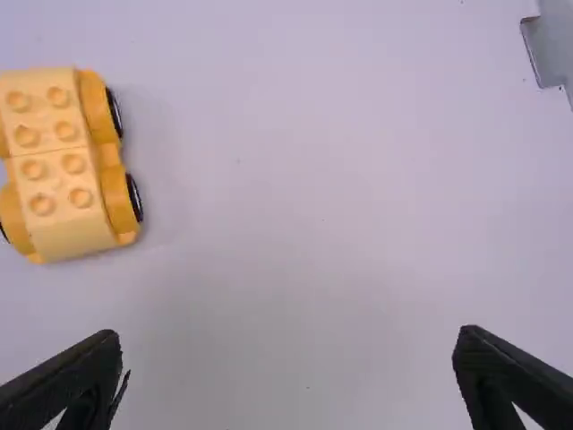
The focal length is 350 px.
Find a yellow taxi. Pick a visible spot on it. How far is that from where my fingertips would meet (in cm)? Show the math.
Where the fingertips would meet: pixel (290, 348), depth ≈ 9.5 cm
Yellow taxi: pixel (63, 171), depth ≈ 15.7 cm
Ahead = object depth - fingertip depth = 15.7 - 9.5 = 6.2 cm
Right of the fingertips ≈ -10.2 cm
Down from the fingertips ≈ -5.6 cm
Total distance = √(ahead² + right² + down²) = √(6.2² + (-10.2)² + (-5.6)²) = 13.2 cm
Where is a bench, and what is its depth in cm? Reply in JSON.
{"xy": [295, 243], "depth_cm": 22.7}
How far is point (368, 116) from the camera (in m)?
0.252
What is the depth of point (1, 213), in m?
0.154
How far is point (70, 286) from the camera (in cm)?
18.8
